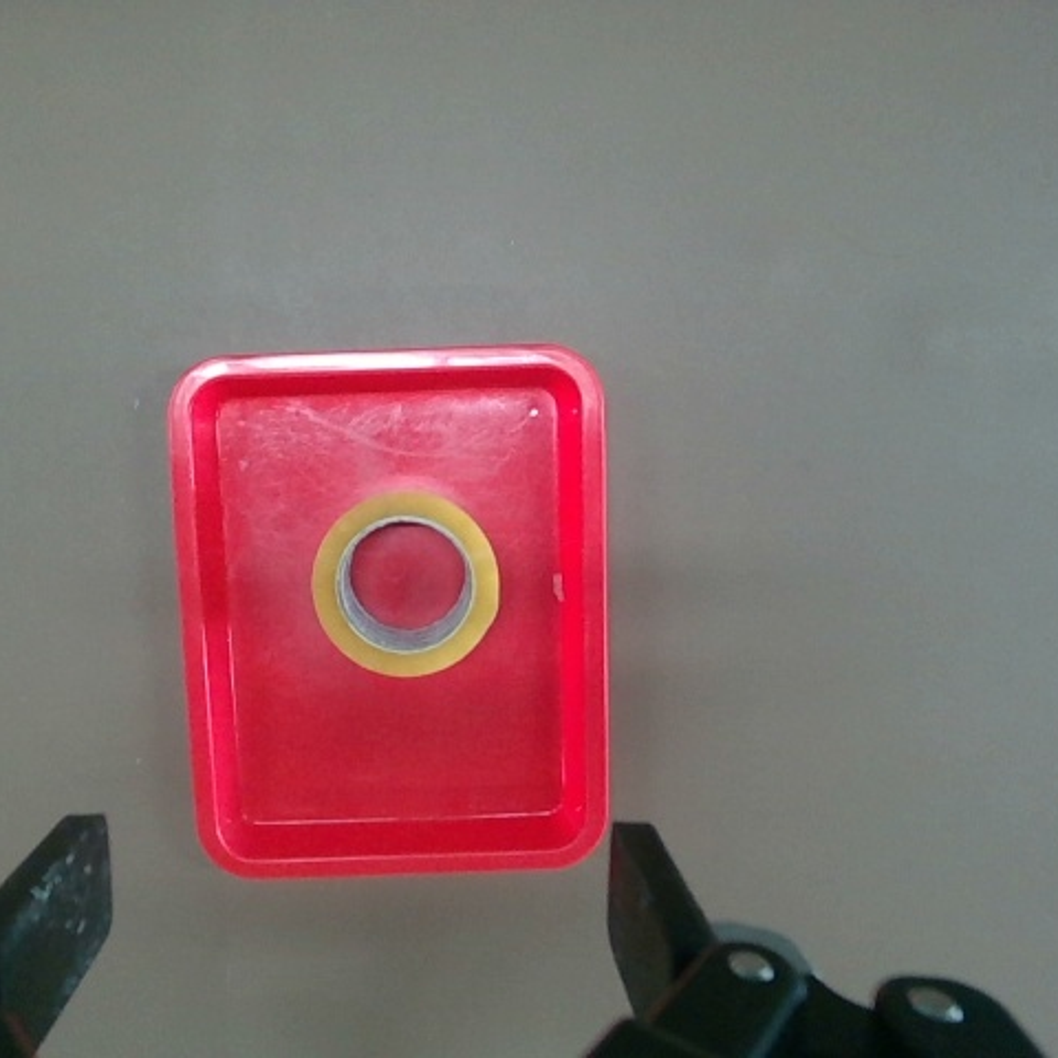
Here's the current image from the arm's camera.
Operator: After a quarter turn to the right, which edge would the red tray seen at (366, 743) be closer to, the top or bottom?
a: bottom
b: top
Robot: b
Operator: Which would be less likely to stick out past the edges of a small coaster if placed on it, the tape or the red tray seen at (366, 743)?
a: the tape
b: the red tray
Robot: a
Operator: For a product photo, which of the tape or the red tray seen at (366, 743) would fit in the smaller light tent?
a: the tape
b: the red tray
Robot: a
